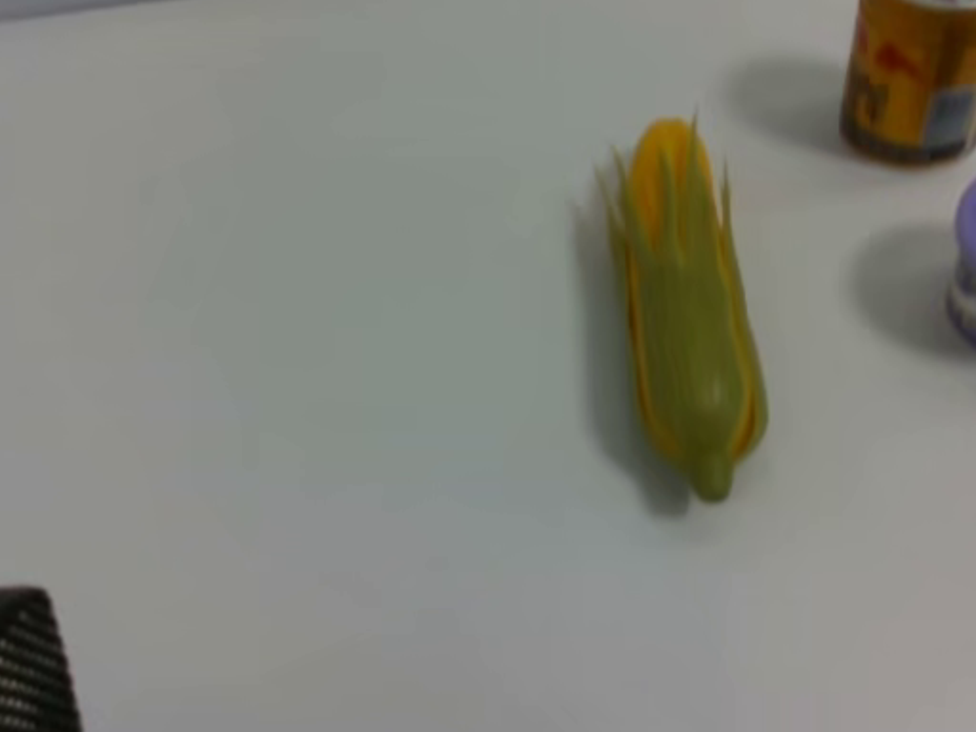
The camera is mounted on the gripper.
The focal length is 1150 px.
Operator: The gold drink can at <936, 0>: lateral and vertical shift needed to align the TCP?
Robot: Right by 173 mm, up by 2 mm.
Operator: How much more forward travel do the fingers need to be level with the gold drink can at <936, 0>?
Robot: 388 mm.
